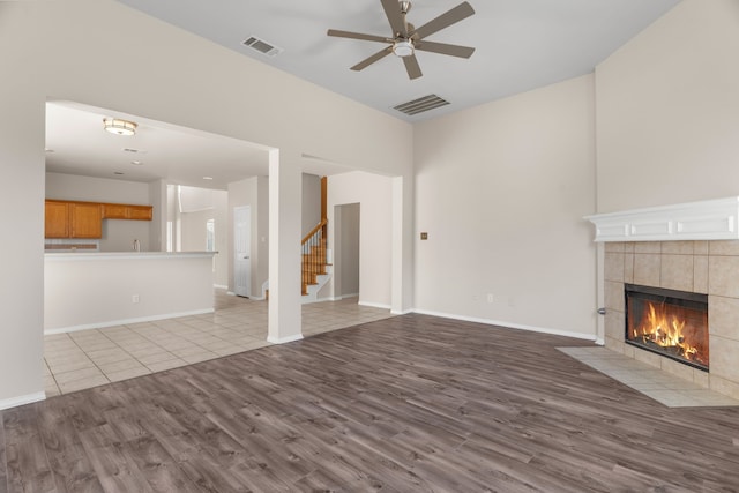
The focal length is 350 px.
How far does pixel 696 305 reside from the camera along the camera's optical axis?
125 inches

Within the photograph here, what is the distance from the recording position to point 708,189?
310 cm

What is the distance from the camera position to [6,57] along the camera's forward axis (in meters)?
2.62

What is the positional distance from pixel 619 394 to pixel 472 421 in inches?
55.8

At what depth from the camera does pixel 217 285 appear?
1074cm

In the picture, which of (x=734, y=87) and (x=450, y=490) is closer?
(x=450, y=490)

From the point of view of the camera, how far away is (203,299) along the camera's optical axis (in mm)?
6566

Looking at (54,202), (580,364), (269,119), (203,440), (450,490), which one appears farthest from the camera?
(54,202)

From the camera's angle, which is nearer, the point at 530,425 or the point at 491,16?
the point at 530,425

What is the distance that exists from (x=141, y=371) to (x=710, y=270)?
5.31m

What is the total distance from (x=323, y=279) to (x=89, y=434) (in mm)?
6017

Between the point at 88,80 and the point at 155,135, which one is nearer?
the point at 88,80

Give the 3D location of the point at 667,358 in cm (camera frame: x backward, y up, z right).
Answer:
(-337, -108, 287)

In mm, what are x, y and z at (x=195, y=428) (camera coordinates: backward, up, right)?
(-2381, -1240, -1181)

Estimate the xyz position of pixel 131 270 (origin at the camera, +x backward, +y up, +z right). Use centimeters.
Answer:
(-577, -40, -392)

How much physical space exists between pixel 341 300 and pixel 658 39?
21.8ft

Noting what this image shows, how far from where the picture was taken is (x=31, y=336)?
2.76 metres

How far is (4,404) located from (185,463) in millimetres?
1798

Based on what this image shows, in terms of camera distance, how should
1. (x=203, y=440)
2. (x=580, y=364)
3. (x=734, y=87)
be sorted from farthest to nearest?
1. (x=580, y=364)
2. (x=734, y=87)
3. (x=203, y=440)

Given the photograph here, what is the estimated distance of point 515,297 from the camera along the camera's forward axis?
524cm

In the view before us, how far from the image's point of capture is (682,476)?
6.17 feet

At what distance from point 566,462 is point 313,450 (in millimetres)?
1478

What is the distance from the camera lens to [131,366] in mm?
3607
